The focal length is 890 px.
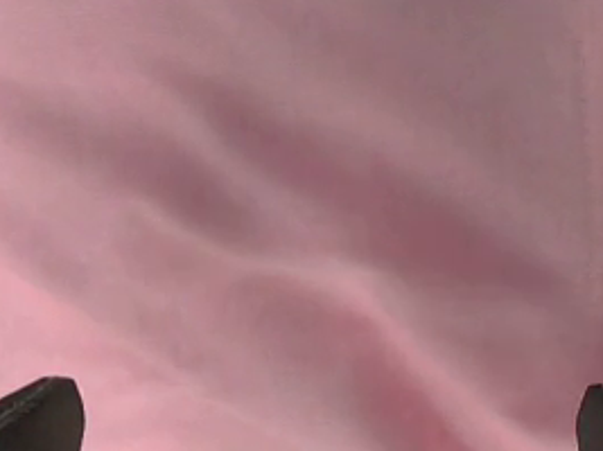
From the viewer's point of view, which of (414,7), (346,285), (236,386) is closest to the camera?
(414,7)

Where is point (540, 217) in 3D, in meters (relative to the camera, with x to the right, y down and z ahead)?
(0.040, -0.001, 0.146)

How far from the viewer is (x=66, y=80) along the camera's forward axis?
0.549 ft

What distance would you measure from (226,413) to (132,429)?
0.085ft

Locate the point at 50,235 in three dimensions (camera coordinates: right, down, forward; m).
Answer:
(-0.051, 0.002, 0.182)

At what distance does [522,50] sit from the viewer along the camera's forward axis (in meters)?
0.136

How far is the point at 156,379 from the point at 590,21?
0.372ft

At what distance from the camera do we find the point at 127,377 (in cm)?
19.3

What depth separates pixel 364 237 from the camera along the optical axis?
0.518 feet

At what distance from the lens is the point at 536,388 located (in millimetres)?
159

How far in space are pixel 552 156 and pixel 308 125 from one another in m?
0.041

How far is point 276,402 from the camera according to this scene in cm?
18.2

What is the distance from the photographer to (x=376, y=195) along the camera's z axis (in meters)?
0.154

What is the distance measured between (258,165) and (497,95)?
4.4cm

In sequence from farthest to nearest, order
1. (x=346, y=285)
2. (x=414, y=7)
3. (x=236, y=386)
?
(x=236, y=386) > (x=346, y=285) > (x=414, y=7)

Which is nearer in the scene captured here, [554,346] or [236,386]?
[554,346]

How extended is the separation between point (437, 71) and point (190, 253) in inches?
2.37

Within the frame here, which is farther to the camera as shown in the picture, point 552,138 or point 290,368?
point 290,368

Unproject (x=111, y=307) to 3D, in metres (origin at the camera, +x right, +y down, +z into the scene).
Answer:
(-0.039, 0.017, 0.185)

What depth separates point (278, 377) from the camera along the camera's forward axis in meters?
0.178

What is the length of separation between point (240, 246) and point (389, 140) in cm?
3.7

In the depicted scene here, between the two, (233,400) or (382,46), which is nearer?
(382,46)

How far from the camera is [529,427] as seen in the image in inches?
6.38
